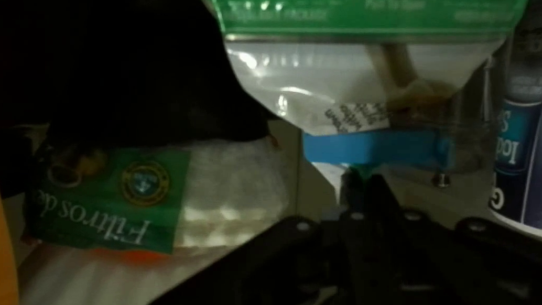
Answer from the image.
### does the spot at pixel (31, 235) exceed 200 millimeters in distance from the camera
No.

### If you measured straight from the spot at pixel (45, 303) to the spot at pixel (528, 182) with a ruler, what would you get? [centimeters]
23.4 centimeters.

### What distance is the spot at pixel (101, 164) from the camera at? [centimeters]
14.8 centimeters.

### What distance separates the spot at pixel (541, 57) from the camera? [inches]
7.5 inches.

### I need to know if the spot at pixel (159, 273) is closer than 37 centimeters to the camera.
Yes.

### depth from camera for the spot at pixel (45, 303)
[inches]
6.2 inches.

